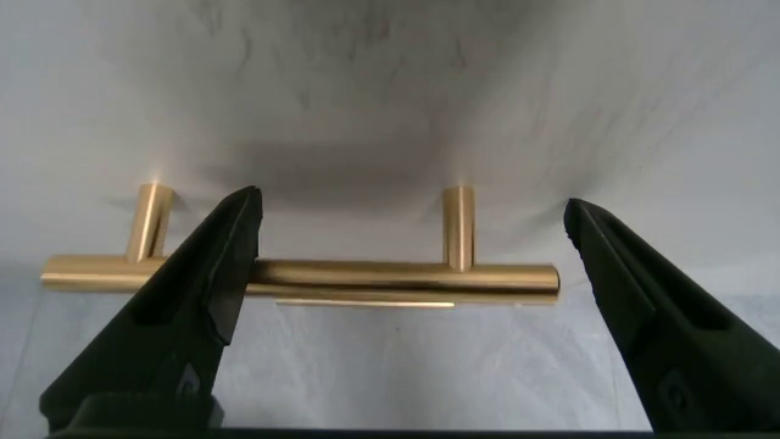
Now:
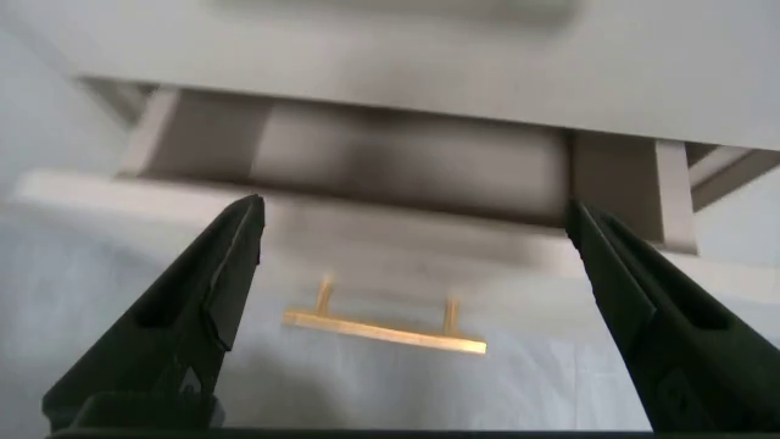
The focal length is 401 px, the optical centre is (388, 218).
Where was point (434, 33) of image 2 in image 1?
out of view
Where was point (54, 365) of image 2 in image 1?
out of view
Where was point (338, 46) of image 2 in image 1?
out of view
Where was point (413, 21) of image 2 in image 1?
out of view
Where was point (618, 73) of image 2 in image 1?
out of view
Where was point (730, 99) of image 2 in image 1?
out of view
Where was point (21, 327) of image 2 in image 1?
out of view
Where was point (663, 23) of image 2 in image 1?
out of view
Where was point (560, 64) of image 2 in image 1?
out of view
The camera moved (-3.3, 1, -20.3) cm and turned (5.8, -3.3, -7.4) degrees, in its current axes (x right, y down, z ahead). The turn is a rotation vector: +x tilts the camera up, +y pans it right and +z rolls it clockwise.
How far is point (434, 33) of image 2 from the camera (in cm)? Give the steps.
Match in image 1: out of view, so can't triangulate
Depth by eye ≈ 15.9 cm
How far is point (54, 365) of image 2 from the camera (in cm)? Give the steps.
Match in image 1: out of view, so can't triangulate
Depth by eye ≈ 68.4 cm
